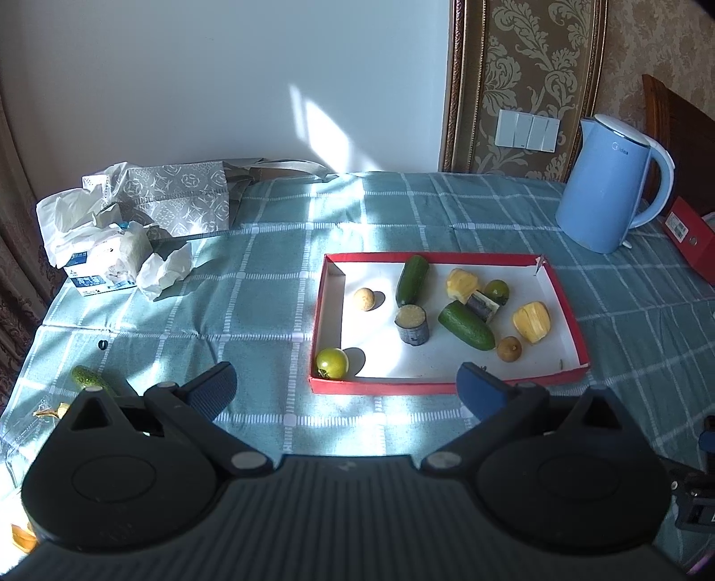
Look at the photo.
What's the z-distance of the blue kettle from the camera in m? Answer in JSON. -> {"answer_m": 0.452}
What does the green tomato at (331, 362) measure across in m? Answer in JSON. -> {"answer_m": 0.032}
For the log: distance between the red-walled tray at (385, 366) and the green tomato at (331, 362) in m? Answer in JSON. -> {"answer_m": 0.065}
